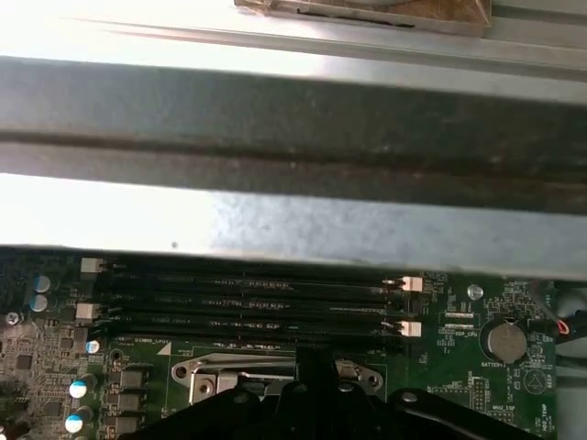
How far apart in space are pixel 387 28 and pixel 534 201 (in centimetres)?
22.8

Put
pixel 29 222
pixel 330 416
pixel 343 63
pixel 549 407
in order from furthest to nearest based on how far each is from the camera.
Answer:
pixel 343 63, pixel 549 407, pixel 330 416, pixel 29 222

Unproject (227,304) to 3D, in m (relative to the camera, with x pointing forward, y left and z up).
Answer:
(0.179, 0.031, -0.040)

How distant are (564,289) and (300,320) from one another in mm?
154

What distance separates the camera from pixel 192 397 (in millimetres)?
169

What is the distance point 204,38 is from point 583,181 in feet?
0.751

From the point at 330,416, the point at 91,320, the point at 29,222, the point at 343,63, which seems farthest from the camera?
the point at 343,63

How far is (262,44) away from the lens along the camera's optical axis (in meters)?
0.222

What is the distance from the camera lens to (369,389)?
0.178 m

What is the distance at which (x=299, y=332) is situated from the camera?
0.179 m

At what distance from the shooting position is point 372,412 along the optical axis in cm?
9.8

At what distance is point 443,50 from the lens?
228mm

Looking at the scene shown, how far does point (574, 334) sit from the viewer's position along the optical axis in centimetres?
19.7

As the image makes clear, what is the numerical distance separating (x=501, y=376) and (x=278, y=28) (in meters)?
0.233

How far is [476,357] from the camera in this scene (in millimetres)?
184

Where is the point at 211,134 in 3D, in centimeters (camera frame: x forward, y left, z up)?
(3.5, 0.8, 0.9)

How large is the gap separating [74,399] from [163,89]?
0.618 ft

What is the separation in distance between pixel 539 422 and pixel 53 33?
1.132 feet

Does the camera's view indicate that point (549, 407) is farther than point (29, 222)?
Yes

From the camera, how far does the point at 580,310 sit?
0.664ft

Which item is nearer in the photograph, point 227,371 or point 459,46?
point 227,371

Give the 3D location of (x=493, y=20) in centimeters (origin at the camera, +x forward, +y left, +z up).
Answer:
(23.3, -13.1, 13.2)
